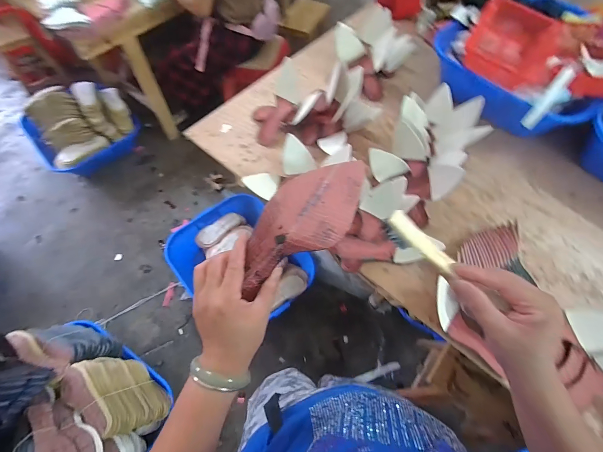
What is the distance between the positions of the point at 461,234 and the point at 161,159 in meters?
1.782

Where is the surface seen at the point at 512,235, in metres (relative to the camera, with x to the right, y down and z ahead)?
(0.544, 0.025, 0.787)

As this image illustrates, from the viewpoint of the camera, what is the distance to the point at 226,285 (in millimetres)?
333

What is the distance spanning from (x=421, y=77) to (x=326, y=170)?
1282mm

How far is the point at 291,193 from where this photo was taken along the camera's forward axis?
0.330m

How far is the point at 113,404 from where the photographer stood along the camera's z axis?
96.1cm

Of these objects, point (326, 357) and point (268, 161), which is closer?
point (268, 161)

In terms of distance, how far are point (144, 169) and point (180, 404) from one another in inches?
72.73

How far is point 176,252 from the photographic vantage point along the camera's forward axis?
1.440 m

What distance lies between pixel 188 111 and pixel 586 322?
2.039 m

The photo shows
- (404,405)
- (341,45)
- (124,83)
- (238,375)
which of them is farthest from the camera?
(124,83)

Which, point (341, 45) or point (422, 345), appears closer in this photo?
point (341, 45)

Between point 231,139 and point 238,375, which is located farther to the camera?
point 231,139

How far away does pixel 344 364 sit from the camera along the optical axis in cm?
140.9

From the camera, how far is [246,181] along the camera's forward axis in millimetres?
816

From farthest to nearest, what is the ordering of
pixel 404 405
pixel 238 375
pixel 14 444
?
pixel 14 444
pixel 404 405
pixel 238 375

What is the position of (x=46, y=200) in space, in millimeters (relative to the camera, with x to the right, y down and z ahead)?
(-1483, -149, 1750)

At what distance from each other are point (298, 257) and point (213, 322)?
1.096 m

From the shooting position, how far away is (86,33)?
1.296 meters

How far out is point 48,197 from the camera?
5.818 ft

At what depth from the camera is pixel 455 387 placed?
938 mm

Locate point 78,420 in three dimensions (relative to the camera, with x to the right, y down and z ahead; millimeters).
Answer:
(-668, 584, 903)

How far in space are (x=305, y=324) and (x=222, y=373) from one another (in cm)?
109.4
